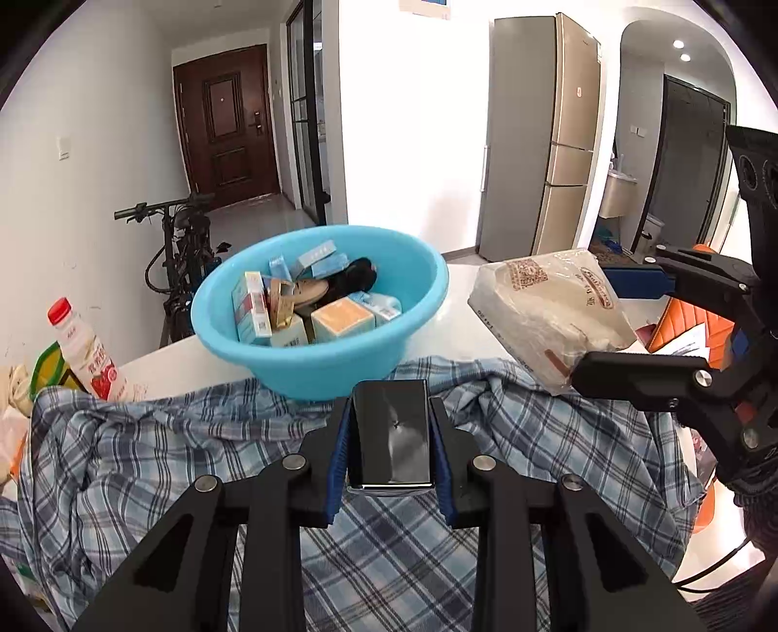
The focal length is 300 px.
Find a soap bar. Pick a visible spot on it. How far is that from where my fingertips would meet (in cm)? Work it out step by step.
Where the fingertips would meet: at (388, 406), depth ≈ 13.1 cm
Soap bar: at (341, 319), depth ≈ 35.7 cm
Ahead = object depth - fingertip depth = 35.7 - 13.1 = 22.6 cm
Right of the fingertips ≈ -5.6 cm
Down from the fingertips ≈ -4.6 cm
Total distance = √(ahead² + right² + down²) = √(22.6² + (-5.6)² + (-4.6)²) = 23.7 cm
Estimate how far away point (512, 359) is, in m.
0.393
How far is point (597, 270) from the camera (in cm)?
11.6
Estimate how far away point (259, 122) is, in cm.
286.2
